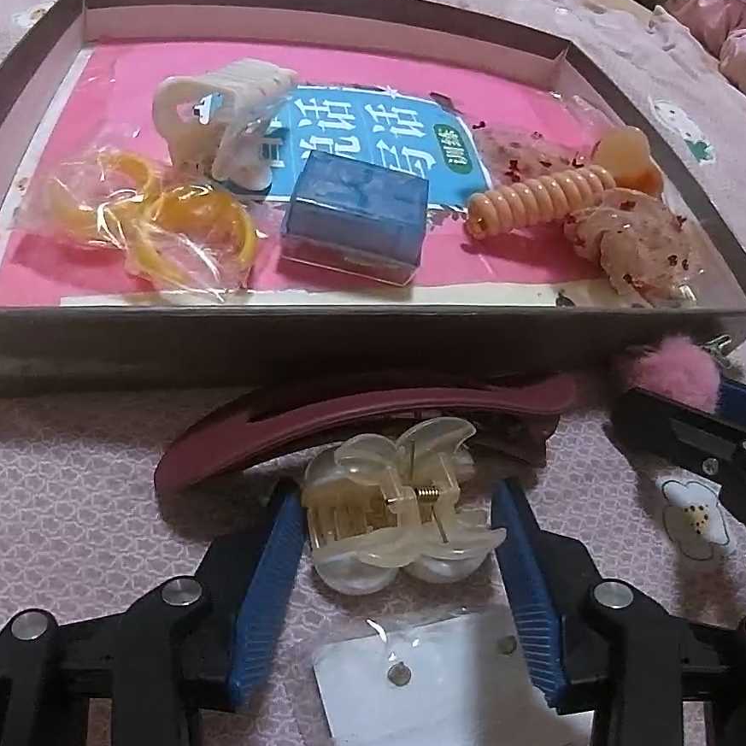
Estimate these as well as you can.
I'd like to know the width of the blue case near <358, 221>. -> 4.2 centimetres.
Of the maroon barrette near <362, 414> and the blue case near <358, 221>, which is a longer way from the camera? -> The blue case.
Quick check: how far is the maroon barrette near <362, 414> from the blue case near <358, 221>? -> 6.9 centimetres.
